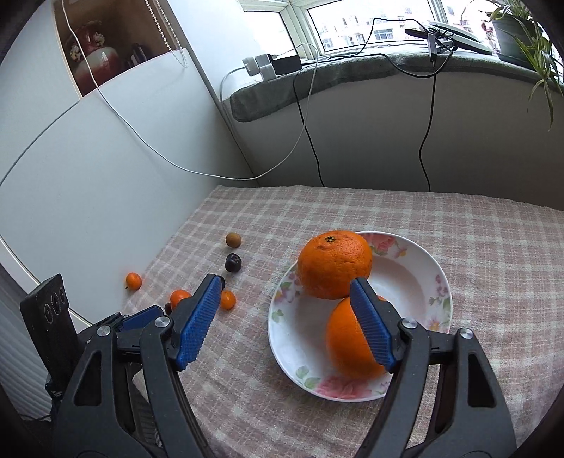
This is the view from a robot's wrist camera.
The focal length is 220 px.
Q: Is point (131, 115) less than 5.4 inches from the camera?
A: no
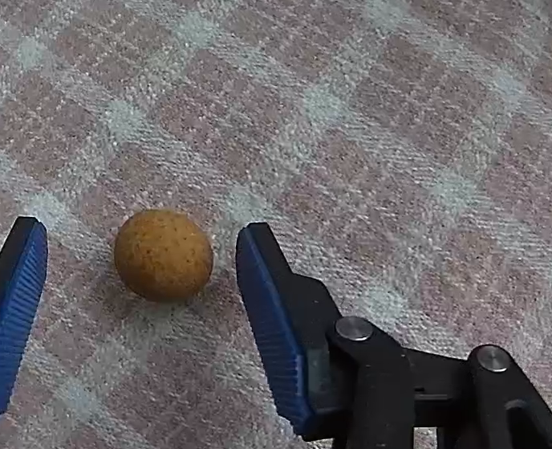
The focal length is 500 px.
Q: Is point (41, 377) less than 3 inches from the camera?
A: no
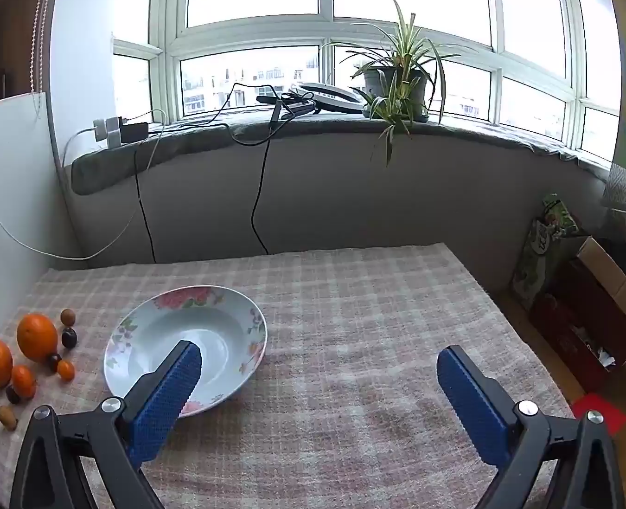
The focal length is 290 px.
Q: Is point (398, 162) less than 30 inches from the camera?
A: yes
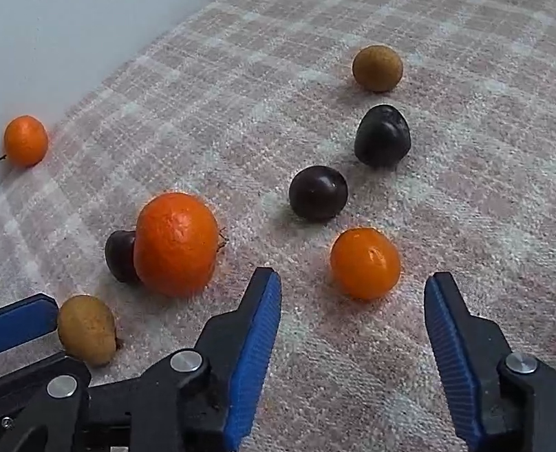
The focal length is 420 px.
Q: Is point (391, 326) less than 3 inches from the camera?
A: no
